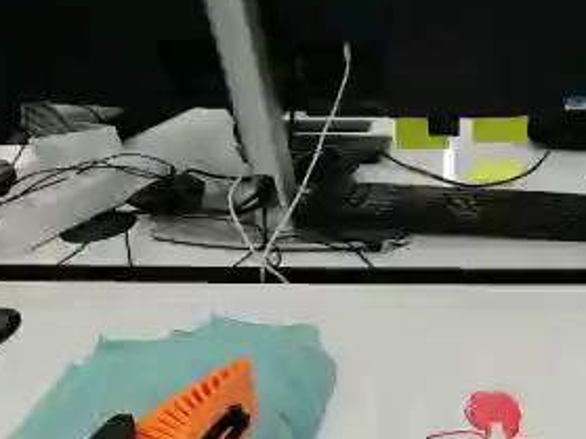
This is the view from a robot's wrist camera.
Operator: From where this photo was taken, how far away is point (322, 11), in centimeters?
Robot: ~60.0cm
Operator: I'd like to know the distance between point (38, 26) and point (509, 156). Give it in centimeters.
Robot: ~66.7cm
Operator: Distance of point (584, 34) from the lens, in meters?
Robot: ~0.542m
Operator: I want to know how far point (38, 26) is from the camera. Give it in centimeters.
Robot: ~67.1cm
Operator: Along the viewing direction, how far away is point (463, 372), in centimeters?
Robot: ~41.8cm
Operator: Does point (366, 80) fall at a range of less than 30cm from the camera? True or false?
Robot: false
